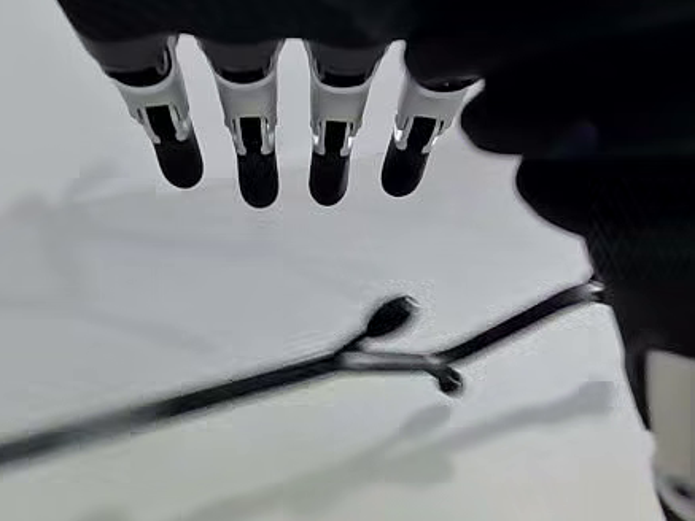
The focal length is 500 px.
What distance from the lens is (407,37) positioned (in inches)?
2.77

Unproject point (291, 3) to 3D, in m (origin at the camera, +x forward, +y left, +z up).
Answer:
(0.068, 0.008, 0.034)

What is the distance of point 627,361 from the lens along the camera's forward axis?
0.342 feet

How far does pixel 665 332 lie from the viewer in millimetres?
91

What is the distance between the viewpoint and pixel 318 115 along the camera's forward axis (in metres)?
0.177

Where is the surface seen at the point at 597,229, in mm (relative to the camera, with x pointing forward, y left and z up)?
(82, -38, 5)

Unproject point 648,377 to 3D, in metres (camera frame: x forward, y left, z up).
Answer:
(0.101, -0.057, -0.022)

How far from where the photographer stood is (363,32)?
7.2 centimetres

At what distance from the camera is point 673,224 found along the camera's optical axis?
2.96 inches

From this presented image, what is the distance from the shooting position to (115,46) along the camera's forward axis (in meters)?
0.091

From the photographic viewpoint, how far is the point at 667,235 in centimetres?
7.7

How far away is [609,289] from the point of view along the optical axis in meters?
0.093
